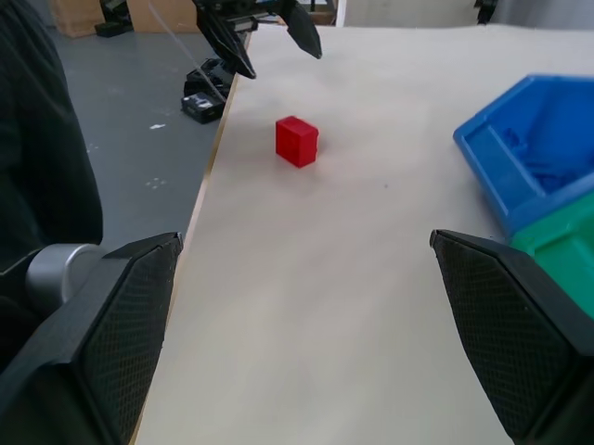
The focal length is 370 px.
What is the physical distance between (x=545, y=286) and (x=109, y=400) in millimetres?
79

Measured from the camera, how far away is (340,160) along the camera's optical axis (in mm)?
318

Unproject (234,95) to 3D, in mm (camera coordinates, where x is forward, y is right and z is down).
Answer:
(412, -65, -140)

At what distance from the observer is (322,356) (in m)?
0.18

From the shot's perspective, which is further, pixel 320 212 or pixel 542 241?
pixel 320 212

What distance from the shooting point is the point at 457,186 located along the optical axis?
288 mm

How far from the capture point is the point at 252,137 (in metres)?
0.34

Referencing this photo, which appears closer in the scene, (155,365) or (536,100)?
(155,365)

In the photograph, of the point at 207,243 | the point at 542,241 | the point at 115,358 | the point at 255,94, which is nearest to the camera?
the point at 115,358

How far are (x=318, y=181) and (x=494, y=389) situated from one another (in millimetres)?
234

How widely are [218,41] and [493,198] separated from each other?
0.25 metres

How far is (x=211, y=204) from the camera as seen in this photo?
0.877 ft

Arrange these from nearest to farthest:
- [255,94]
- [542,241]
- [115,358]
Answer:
[115,358] → [542,241] → [255,94]

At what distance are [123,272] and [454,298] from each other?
7.6cm

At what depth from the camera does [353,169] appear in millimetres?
310

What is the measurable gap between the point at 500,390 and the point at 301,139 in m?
0.24

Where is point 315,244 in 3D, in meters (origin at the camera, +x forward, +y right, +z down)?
(0.240, 0.015, 0.015)

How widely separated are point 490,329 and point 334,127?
309 millimetres

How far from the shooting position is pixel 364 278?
0.22 metres

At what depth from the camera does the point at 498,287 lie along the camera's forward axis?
7.1 cm

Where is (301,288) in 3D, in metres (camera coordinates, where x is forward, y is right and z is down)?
(0.213, 0.005, 0.040)

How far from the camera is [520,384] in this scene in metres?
0.07

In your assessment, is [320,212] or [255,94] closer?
[320,212]
